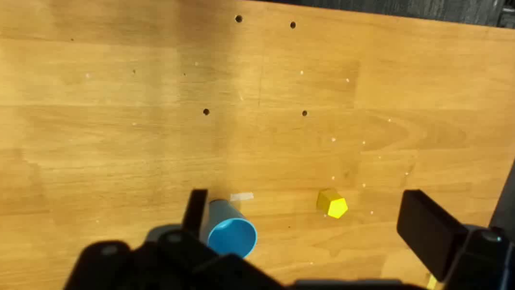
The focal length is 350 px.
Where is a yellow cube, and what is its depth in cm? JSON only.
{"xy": [331, 201], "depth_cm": 62.7}
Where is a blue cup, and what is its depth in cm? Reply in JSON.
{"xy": [232, 240], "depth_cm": 59.0}
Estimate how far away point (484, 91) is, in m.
0.667
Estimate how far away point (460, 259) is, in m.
0.096
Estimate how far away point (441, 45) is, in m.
0.599
